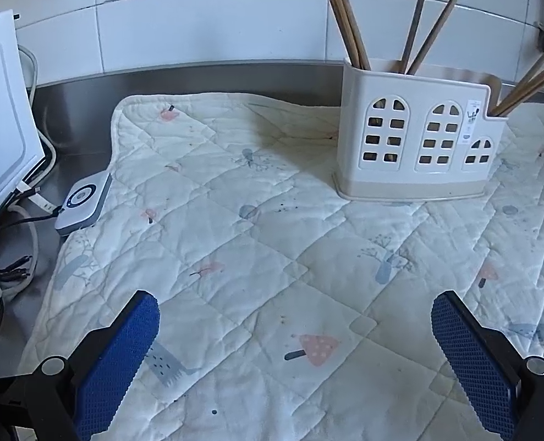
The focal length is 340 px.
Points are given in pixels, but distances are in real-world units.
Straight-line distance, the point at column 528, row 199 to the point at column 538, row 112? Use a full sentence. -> In the real scene, the point at column 528, row 199 and the point at column 538, row 112 are separated by 201 mm, point to point.
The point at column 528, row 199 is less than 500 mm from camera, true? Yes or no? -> Yes
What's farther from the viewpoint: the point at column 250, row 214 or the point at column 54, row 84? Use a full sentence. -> Looking at the point at column 250, row 214 and the point at column 54, row 84, the one further back is the point at column 54, row 84.
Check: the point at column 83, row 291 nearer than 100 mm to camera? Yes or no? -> No
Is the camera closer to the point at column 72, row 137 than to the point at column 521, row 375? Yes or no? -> No
